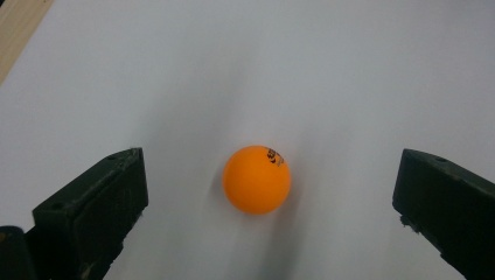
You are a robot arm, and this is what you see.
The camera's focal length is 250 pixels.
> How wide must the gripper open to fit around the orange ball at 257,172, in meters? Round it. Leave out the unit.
0.04
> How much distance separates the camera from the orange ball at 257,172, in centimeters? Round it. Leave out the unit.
14
